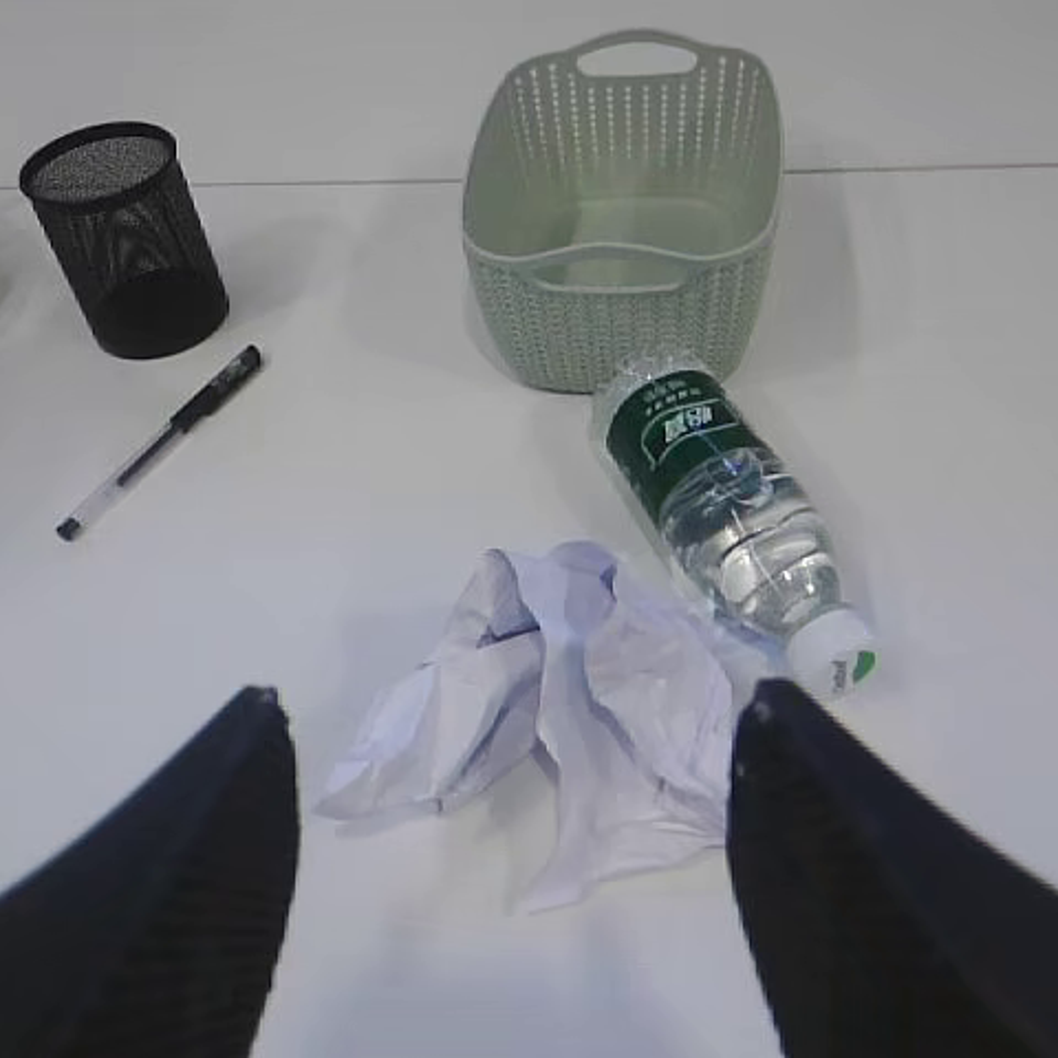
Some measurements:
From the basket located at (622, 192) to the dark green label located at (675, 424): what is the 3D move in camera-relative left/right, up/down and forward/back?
right by 0.1 centimeters, then down by 15.6 centimeters, then back by 21.5 centimeters
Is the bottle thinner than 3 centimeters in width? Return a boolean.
false
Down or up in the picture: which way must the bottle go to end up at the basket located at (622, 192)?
up
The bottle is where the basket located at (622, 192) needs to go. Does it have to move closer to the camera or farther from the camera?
closer
